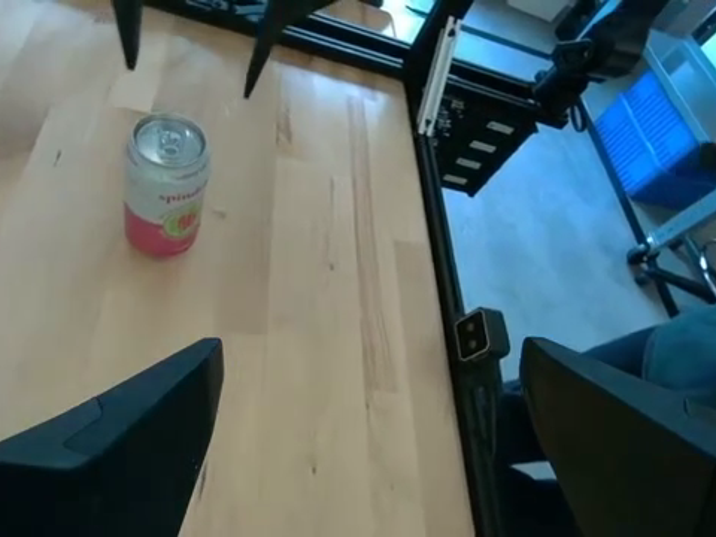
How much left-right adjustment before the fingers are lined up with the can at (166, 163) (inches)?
left: 4.9
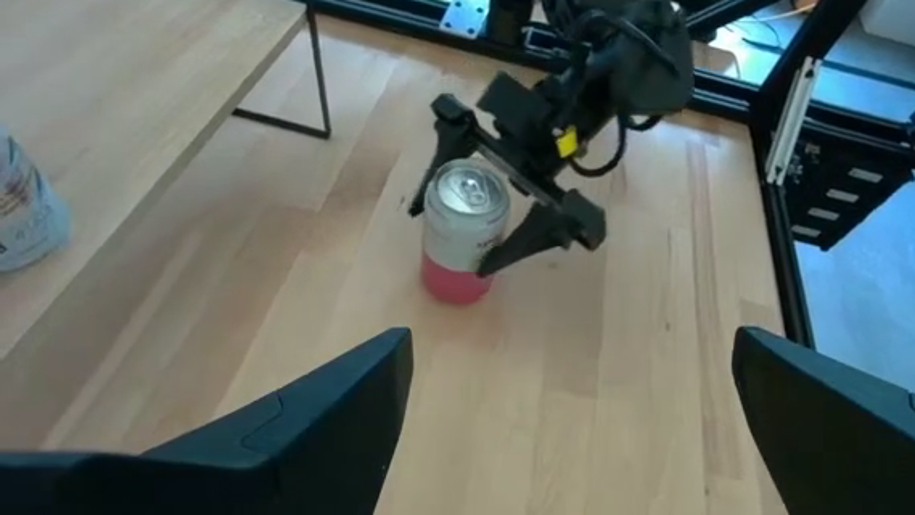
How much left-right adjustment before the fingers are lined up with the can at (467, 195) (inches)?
left: 2.0
